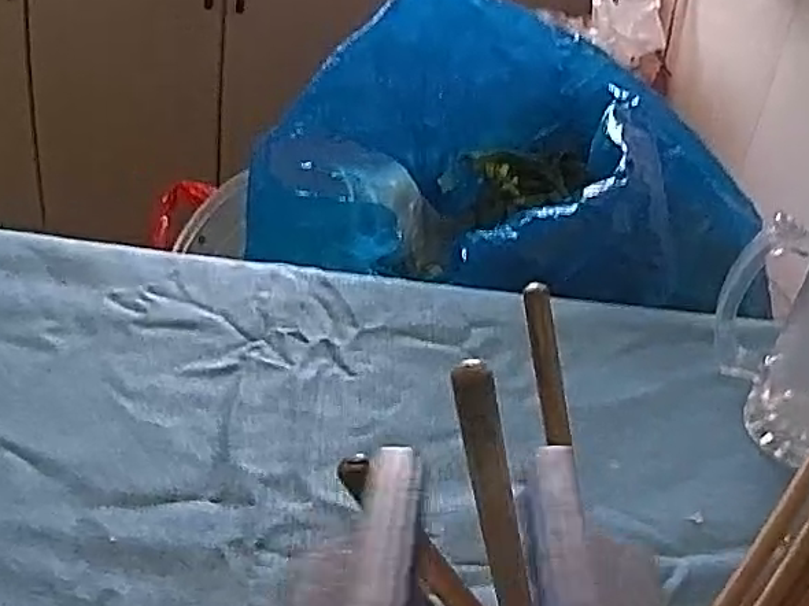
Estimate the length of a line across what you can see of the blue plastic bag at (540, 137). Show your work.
Actual span ≈ 39.4 cm
Edge pixels: (293, 106), (716, 160)
Apparent span = √((716 - 293)² + (160 - 106)²) = 426 px
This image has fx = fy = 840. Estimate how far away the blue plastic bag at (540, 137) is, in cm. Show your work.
Distance from the camera = focal length · actual span / apparent span = 840 · 39.4 / 426 = 77.7 cm
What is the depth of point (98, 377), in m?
0.43
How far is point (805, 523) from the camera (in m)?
0.24
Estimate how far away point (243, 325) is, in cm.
48.9
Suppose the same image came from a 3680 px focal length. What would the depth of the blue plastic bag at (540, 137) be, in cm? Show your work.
Distance from the camera = focal length · actual span / apparent span = 3680 · 39.4 / 426 = 340.4 cm
